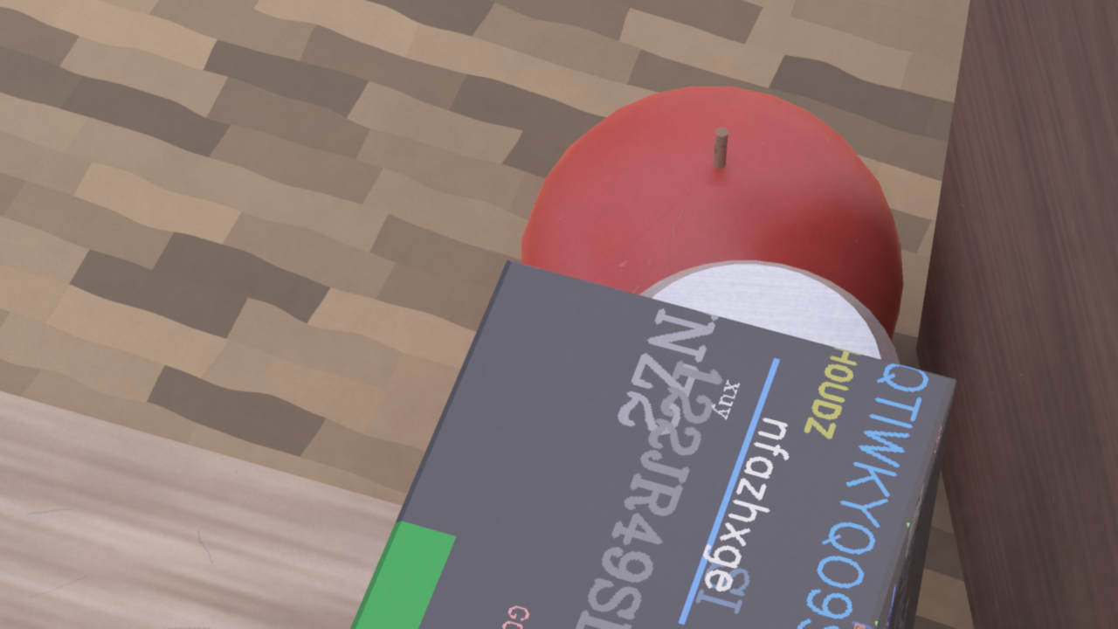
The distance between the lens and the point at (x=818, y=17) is 86.1 cm.
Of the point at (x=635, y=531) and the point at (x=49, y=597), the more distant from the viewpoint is the point at (x=49, y=597).
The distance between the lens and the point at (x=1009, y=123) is 68.2 cm.
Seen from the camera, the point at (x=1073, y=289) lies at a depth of 63.8 cm.
